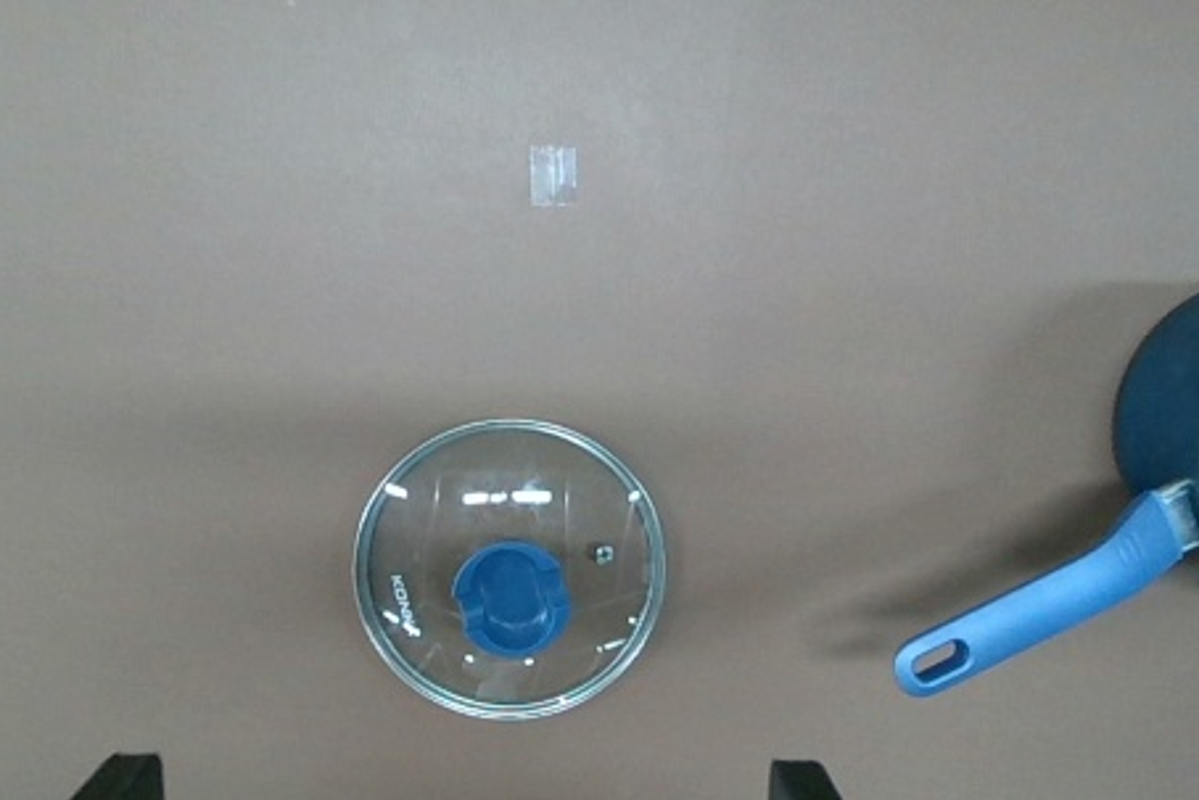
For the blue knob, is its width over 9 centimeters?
nope
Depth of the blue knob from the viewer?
roughly 54.1 centimeters
